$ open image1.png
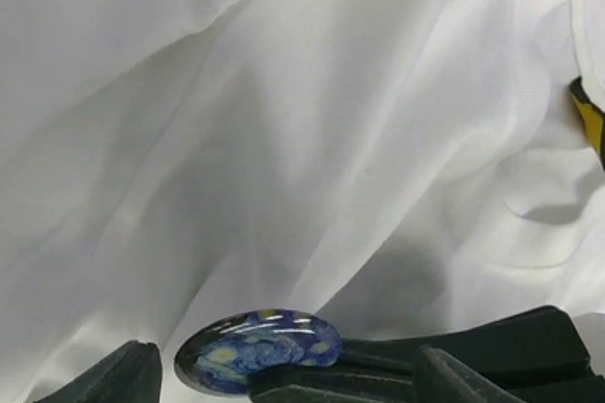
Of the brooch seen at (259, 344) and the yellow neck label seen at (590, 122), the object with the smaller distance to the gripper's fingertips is the brooch.
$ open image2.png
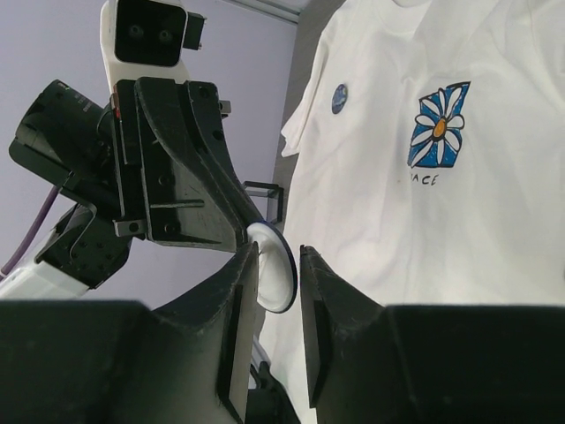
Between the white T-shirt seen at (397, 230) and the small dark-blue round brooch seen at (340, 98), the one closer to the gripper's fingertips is the white T-shirt.
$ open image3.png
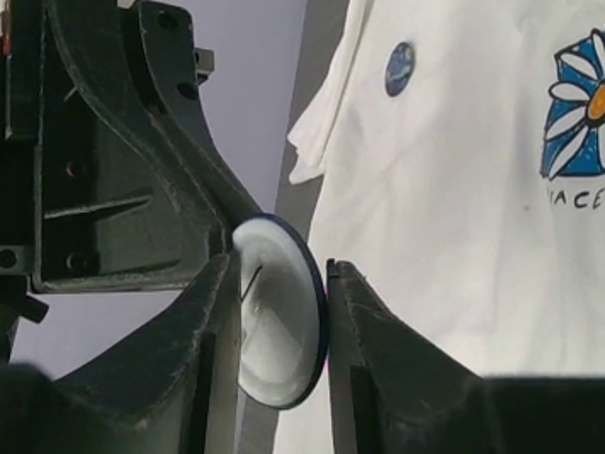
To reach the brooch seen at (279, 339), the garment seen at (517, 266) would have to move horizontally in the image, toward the left.
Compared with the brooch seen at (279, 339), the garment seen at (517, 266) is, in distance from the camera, farther.
